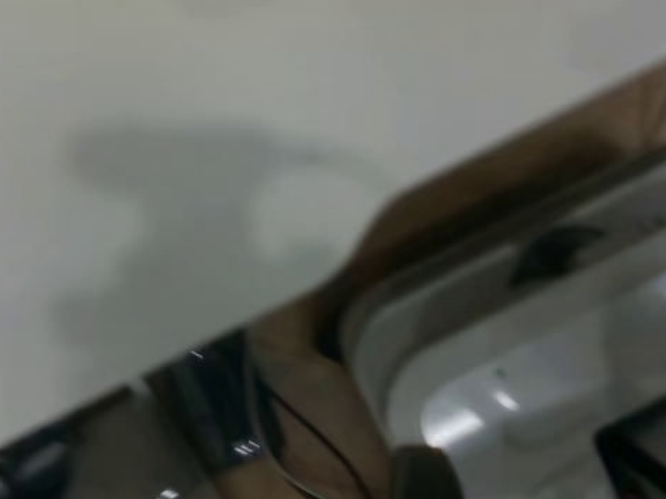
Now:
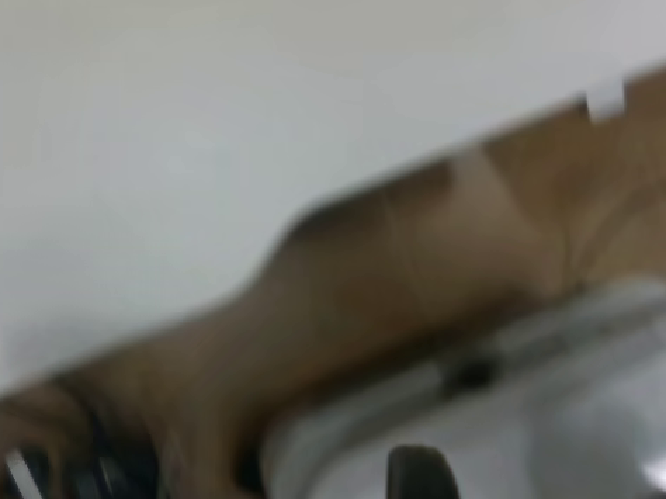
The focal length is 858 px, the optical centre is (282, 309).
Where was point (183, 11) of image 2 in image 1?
[257, 26]
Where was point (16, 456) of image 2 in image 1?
hidden
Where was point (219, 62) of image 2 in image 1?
[296, 71]
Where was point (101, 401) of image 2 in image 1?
hidden
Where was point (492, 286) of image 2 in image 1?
[567, 138]
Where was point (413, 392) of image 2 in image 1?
[491, 267]
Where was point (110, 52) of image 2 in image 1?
[192, 76]
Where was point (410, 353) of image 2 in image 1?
[485, 215]
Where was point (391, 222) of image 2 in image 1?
hidden
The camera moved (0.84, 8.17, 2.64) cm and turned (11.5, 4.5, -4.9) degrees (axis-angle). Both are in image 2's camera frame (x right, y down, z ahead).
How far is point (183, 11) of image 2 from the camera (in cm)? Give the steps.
Same point in image 1: (257, 26)
Lens distortion: small
Without the rotation = (257, 26) rotated by (-11.5, -4.5, 4.9) degrees = (208, 203)
Disparity in y = 203 - 11 = 192 px
Pixels from centre = 203 - 309 = -106 px
Depth = (focal length * move down - pixels from centre * move ahead) / disparity = (858 * 8.17 - (-106) * 2.64) / 192 = (7009.86 - (-279.84)) / 192 = 7289.7 / 192 = 38.0 cm
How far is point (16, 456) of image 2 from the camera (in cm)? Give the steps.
Same point in image 1: hidden, so can't triangulate
Depth by eye ≈ 130.0 cm
